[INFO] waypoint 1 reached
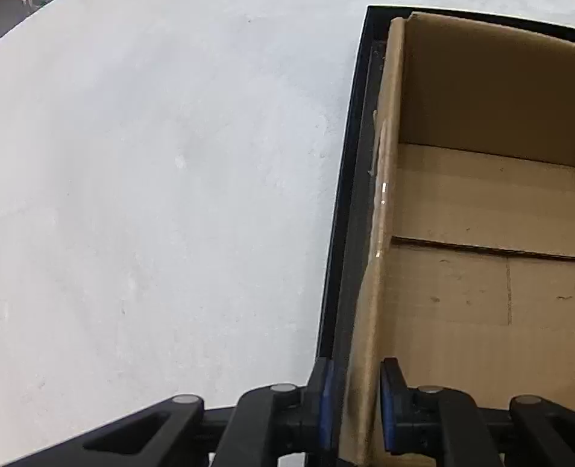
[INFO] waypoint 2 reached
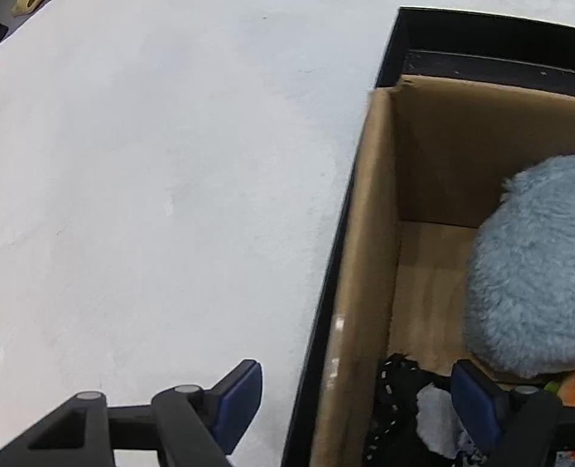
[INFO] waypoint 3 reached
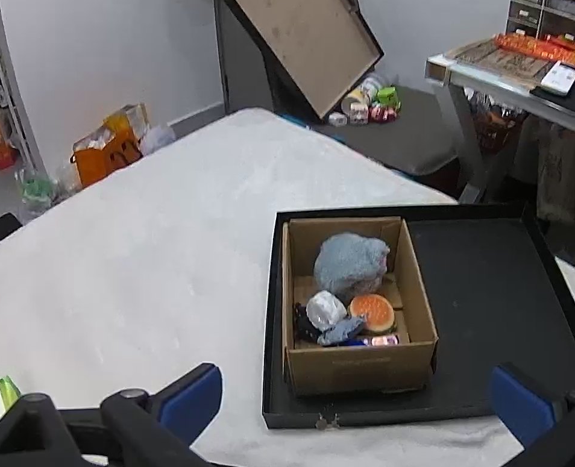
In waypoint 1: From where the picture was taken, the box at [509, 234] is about 0.223 m away.
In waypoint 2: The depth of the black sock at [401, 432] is 0.146 m.
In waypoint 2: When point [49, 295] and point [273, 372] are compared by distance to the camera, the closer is point [273, 372].
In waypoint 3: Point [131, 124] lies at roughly 1.680 m from the camera.
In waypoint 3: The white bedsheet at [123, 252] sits 0.702 m from the camera.
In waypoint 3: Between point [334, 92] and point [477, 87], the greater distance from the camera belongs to point [334, 92].
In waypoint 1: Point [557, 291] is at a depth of 0.207 m.
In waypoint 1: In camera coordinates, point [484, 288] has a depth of 0.216 m.
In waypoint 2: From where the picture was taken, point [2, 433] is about 0.237 m away.
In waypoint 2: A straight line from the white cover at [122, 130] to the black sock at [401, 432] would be 0.268 m long.
